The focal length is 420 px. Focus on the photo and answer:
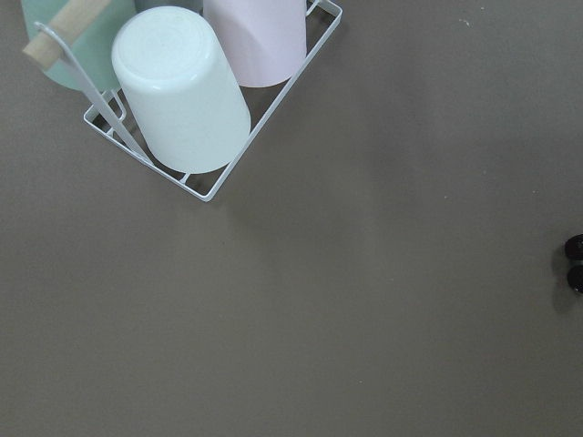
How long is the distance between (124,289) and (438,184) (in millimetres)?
290

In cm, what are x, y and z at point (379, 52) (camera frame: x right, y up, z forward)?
(8.5, 16.4, 41.3)

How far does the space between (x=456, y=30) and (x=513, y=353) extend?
1.020ft

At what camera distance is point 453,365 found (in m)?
0.35

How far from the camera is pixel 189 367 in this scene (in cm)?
34.1

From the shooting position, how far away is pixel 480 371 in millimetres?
354

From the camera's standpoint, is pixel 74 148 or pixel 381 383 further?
pixel 74 148

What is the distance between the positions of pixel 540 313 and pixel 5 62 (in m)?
0.53

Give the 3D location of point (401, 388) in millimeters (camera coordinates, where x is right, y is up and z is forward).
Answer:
(90, -137, 347)

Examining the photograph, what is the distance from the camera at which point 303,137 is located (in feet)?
1.28

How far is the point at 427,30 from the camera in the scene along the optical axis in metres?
0.42

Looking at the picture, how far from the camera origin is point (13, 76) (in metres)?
0.39

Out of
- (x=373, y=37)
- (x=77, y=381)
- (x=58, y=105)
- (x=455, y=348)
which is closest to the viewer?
(x=77, y=381)

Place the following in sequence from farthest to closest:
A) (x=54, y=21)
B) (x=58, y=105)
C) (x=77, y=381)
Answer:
(x=58, y=105)
(x=77, y=381)
(x=54, y=21)

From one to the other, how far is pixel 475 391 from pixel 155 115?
1.064ft

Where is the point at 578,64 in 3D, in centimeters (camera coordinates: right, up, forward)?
(28.8, 15.8, 42.3)

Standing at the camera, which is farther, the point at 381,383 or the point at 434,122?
the point at 434,122

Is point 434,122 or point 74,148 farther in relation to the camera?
point 434,122

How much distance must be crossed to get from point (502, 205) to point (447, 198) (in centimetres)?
5.1

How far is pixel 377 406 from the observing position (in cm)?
34.3

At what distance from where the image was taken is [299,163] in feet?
1.26

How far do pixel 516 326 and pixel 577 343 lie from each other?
2.21 inches

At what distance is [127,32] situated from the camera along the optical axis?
224mm
